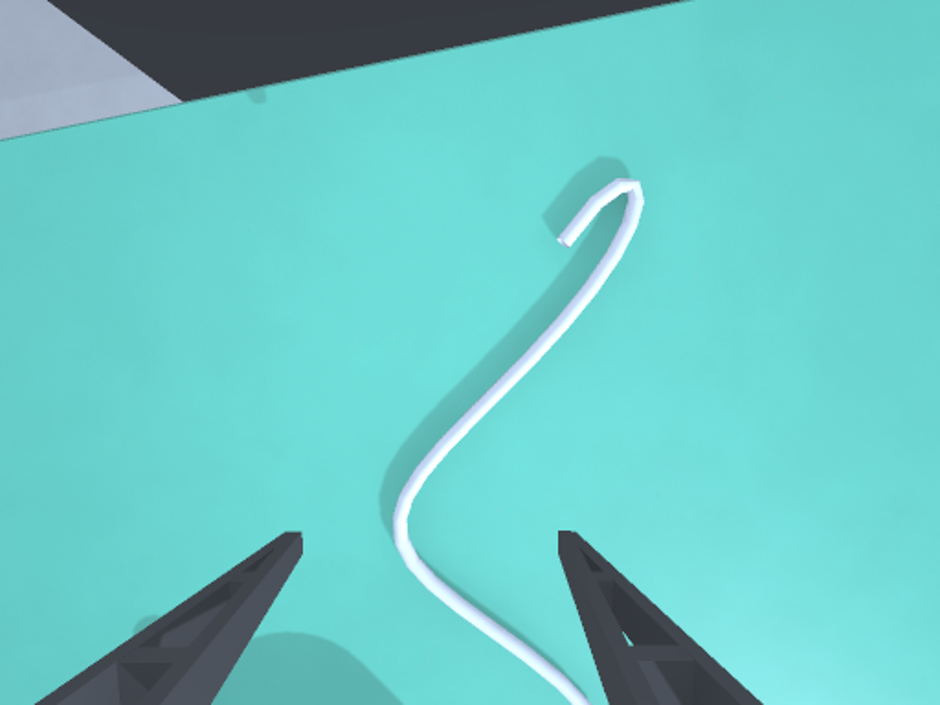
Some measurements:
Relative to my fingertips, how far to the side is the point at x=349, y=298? Left: 0.041 meters
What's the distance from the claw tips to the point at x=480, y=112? 0.166 meters
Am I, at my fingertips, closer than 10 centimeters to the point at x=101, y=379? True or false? False
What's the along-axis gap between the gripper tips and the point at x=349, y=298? 0.078 meters
